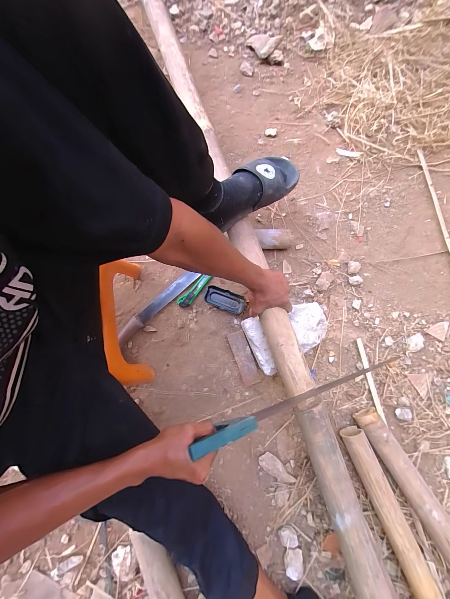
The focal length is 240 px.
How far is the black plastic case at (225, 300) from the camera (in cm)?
65.8
